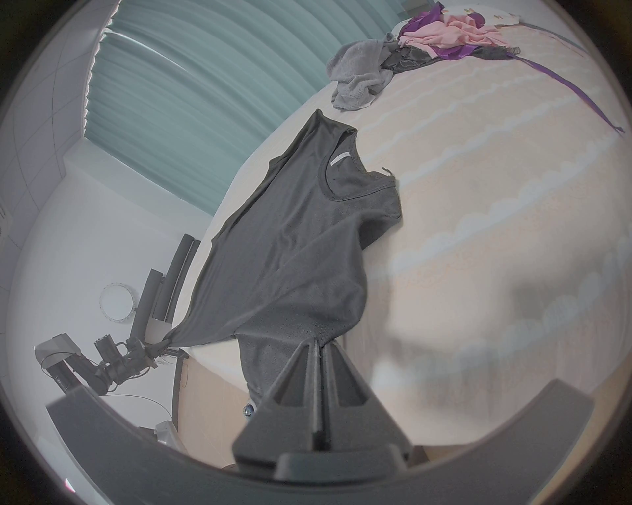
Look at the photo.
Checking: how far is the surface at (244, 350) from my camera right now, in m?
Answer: The camera is 0.18 metres from the surface at (244, 350).
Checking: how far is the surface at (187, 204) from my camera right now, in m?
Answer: The camera is 2.18 metres from the surface at (187, 204).
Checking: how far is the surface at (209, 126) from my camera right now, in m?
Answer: The camera is 1.33 metres from the surface at (209, 126).
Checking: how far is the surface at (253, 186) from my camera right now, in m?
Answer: The camera is 0.56 metres from the surface at (253, 186).
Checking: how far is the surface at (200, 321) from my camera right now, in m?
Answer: The camera is 0.34 metres from the surface at (200, 321).
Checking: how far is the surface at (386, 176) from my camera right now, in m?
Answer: The camera is 0.16 metres from the surface at (386, 176).
